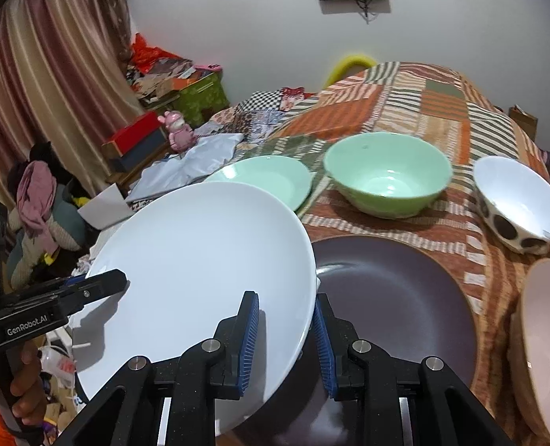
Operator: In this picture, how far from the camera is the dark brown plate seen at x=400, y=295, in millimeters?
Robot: 158 millimetres
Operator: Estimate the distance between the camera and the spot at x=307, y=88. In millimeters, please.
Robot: 1489 millimetres
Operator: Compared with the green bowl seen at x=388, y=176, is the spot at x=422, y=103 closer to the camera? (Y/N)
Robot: N
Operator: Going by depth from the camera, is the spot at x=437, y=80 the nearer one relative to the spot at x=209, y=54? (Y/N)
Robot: Y
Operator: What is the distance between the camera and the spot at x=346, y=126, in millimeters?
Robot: 419 millimetres
